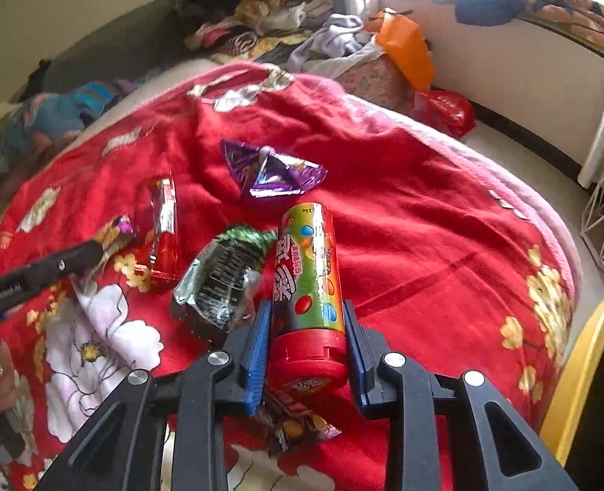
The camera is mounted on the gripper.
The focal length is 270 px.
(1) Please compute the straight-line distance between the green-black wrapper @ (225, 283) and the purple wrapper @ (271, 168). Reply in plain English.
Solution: The green-black wrapper @ (225, 283) and the purple wrapper @ (271, 168) are 8.7 centimeters apart.
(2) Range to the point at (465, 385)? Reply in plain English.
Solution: The distance between the camera and the point at (465, 385) comes out to 6.3 centimeters.
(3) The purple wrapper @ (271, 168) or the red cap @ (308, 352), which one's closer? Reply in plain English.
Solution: Looking at the red cap @ (308, 352) and the purple wrapper @ (271, 168), the camera sits closer to the red cap.
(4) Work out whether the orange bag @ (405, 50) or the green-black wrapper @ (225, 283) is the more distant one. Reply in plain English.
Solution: Of the orange bag @ (405, 50) and the green-black wrapper @ (225, 283), the camera is farther from the orange bag.
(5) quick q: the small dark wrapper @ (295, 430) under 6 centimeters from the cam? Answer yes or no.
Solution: No
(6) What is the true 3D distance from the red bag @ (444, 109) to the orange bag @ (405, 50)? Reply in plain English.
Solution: The distance of the red bag @ (444, 109) from the orange bag @ (405, 50) is about 35.0 centimeters.
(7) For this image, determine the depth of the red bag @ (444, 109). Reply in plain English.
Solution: The distance between the camera and the red bag @ (444, 109) comes out to 103.7 centimeters.
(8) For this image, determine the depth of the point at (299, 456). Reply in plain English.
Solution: From the viewpoint of this photo, the point at (299, 456) is 9.1 centimeters away.
